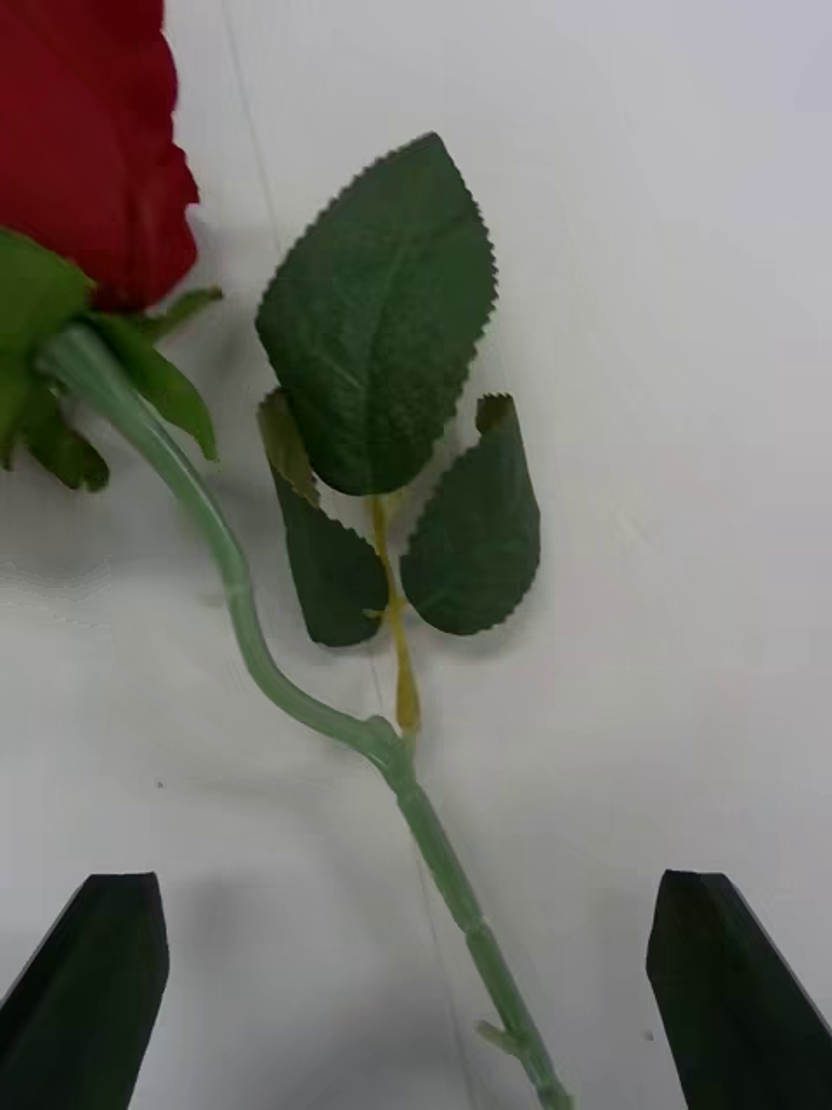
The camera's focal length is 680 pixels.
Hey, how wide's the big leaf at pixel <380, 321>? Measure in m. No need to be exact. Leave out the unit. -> 0.04
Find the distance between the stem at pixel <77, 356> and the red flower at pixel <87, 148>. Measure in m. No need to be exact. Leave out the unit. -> 0.03
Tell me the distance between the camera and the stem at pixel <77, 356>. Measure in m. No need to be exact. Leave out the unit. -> 0.10
